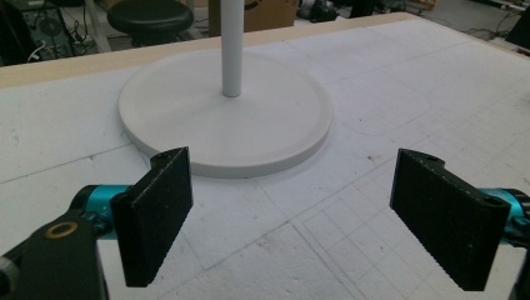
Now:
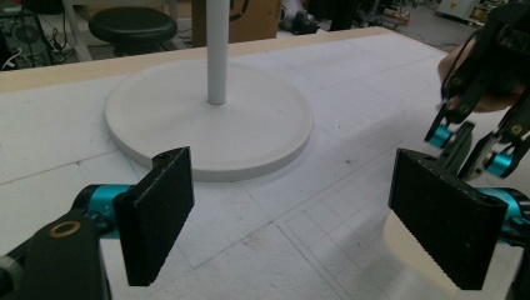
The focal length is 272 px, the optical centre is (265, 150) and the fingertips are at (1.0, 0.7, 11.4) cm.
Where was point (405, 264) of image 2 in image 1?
[432, 271]
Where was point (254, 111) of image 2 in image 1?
[270, 104]
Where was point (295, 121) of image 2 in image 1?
[313, 114]
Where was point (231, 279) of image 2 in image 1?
[245, 282]
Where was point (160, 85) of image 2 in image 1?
[174, 77]
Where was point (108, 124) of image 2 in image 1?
[121, 117]
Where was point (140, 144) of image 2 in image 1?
[152, 138]
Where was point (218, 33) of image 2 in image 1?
[232, 21]
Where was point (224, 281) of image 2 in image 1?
[237, 285]
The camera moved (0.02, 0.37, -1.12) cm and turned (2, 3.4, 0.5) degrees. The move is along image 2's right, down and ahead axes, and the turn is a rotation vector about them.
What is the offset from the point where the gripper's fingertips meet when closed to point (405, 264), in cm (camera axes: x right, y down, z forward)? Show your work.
In image 1: (432, 271)
Lens distortion: small
With the camera's turn undone = (432, 271) rotated by (-2, -3.4, -0.5) degrees = (414, 277)
Disparity in y = 277 − 264 = 13 px
Pixels from centre = 277 − 150 = 127 px
Depth = (focal length × move down − pixels from centre × move ahead) ÷ disparity = (272 × 0.37 − 127 × (-1.12)) ÷ 13 = (100.64 − (-142.24)) ÷ 13 = 242.88 ÷ 13 = 18.7 cm
Right of the camera = (x − centre x) × depth ÷ focal length = (405 − 265) × 18.7 ÷ 272 = 9.6 cm
Down from the camera = (y − centre y) × depth ÷ focal length = (264 − 150) × 18.7 ÷ 272 = 7.8 cm
Offset = (right, down, depth) − fingertips = (9.6, 7.8, 18.7) − (1.0, 0.7, 11.4) = (8.6, 7.1, 7.3) cm
Would the fingertips close on that exact spot? no
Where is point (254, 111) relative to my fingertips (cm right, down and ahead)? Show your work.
In image 1: (270, 104)
Lens distortion: small
With the camera's turn undone = (270, 104) rotated by (-2, -3.4, -0.5) degrees = (254, 114)
Disparity in y = 114 − 111 = 3 px, too small to triangulate
Estimated depth ≈ 28.4 cm
Right of the camera = (x − centre x) × depth ÷ focal length = (254 − 265) × 28.4 ÷ 272 = -1.1 cm
Down from the camera = (y − centre y) × depth ÷ focal length = (111 − 150) × 28.4 ÷ 272 = -4.1 cm
Offset = (right, down, depth) − fingertips = (-1.1, -4.1, 28.4) − (1.0, 0.7, 11.4) = (-2.1, -4.8, 17.0) cm
Would the fingertips close on that exact spot? no
